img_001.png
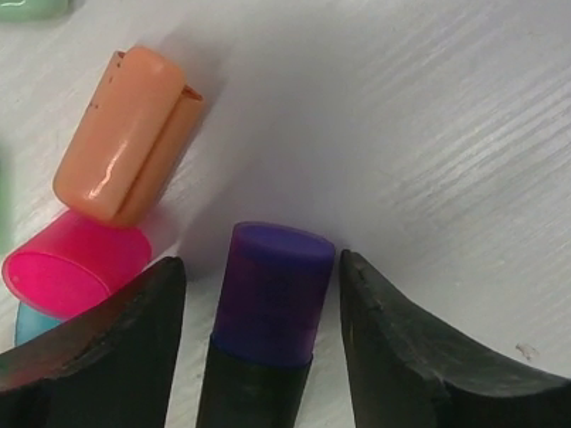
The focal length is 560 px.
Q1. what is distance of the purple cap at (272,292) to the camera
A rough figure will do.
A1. 14 centimetres

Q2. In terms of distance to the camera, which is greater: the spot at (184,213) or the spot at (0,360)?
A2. The spot at (184,213)

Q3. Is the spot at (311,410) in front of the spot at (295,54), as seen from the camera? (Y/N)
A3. N

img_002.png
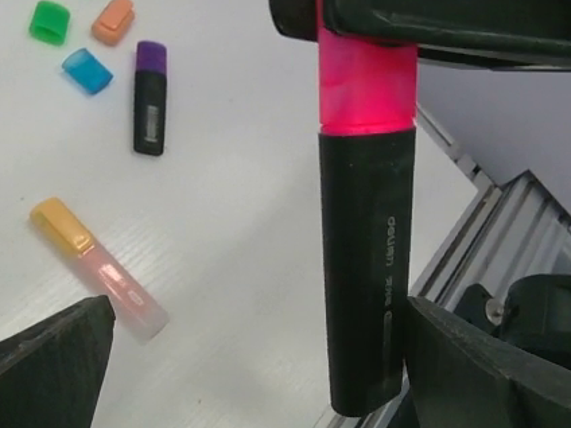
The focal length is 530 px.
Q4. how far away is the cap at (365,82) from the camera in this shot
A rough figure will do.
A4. 12 centimetres

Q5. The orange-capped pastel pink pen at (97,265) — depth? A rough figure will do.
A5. 35 centimetres

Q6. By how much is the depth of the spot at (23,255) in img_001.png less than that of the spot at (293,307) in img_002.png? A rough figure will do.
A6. 31 centimetres

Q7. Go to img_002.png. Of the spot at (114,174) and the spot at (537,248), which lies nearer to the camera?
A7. The spot at (114,174)

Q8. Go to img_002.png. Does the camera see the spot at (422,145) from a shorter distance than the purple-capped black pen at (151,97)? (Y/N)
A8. N

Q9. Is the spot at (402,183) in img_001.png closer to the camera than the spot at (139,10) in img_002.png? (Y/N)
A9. Y

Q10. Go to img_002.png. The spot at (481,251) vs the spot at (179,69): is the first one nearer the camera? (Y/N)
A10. N

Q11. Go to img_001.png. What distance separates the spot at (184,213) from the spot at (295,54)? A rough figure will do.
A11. 5 centimetres

